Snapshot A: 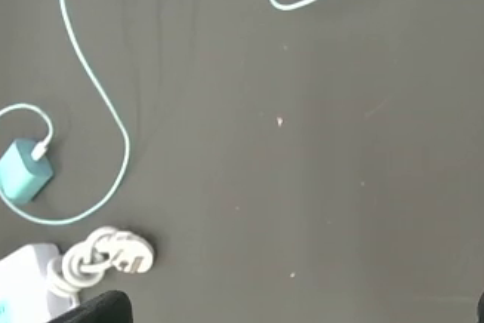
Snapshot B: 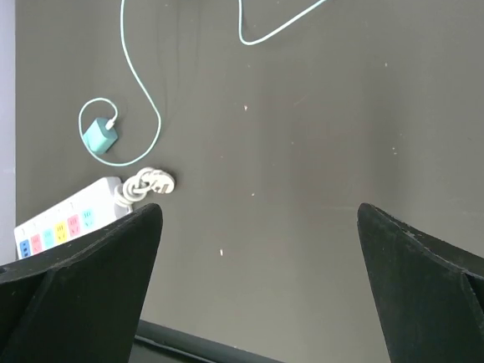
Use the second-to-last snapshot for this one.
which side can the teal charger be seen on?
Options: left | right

left

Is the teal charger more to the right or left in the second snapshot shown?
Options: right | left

left

